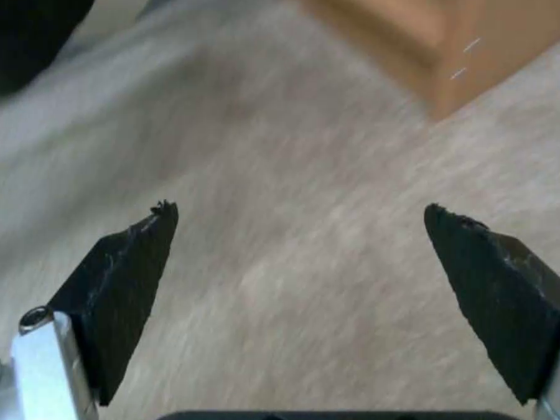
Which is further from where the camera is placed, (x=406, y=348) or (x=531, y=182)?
(x=531, y=182)

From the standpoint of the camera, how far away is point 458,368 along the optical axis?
0.22 meters

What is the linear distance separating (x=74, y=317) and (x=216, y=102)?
1.277 ft

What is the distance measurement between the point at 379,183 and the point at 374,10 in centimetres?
17.9

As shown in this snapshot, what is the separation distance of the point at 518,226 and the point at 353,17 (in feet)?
0.95

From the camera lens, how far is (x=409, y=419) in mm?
48

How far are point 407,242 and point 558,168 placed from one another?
0.17m

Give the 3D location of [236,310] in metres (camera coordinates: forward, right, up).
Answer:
(0.266, -0.039, -0.066)

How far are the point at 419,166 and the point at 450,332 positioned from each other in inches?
5.56

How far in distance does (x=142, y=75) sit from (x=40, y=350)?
1.669 feet

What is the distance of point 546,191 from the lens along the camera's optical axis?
0.29 metres

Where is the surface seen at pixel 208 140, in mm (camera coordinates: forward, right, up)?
(392, -92, 67)

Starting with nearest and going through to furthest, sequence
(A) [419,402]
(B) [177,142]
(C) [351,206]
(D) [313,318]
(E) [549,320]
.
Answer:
1. (E) [549,320]
2. (A) [419,402]
3. (D) [313,318]
4. (C) [351,206]
5. (B) [177,142]

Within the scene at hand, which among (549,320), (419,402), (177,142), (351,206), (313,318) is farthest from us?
(177,142)

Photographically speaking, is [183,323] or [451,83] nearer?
[183,323]

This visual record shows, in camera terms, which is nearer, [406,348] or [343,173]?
[406,348]

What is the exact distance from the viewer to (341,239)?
0.29 m

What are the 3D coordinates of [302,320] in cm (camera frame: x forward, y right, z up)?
(25.4, 1.9, -7.0)

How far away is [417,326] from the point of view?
0.24 meters

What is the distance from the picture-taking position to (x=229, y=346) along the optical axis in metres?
0.25

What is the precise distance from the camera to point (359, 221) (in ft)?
0.98

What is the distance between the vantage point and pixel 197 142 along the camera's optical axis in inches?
15.45

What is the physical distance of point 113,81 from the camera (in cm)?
50.3
